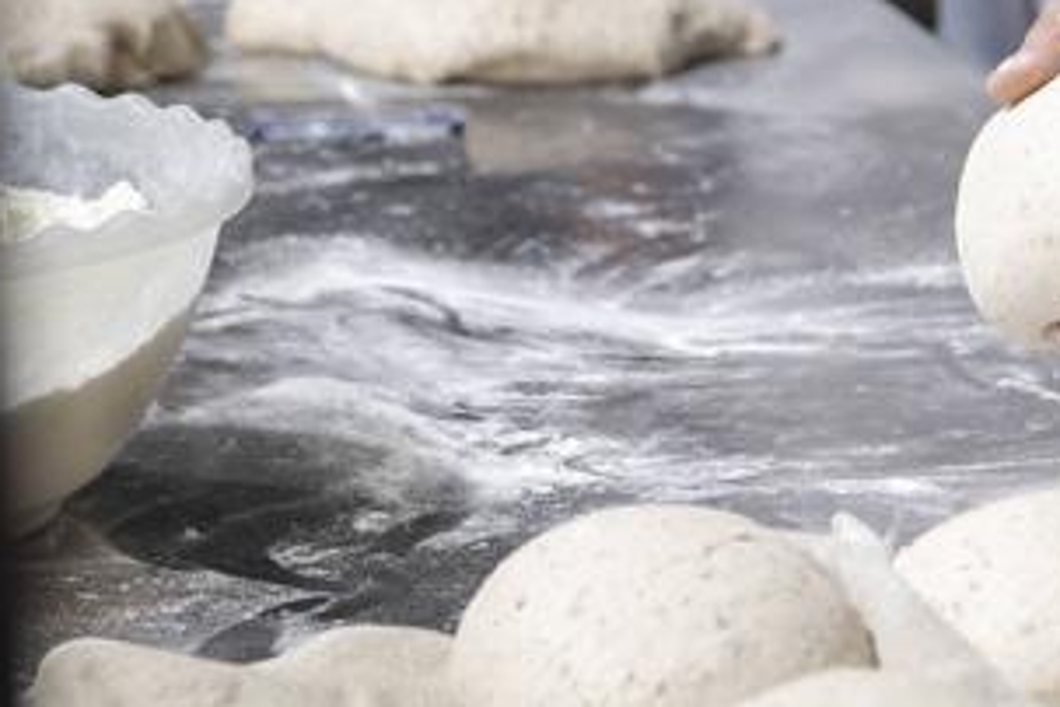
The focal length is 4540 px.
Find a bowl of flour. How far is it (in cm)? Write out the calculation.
Location: (92, 271)
Endpoints: (36, 526), (127, 96)
Span in the image = sqrt((127 - 36)^2 + (526 - 96)^2) = 440 px
Real span ≈ 20.6 cm
Distance from the camera = focal length * real span / span in the image = 4540 * 20.6 / 440 = 212.6 cm
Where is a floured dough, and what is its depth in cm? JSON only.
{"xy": [488, 19], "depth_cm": 292.8}
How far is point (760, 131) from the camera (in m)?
2.829
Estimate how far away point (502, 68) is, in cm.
292.3
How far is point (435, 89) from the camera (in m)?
2.941
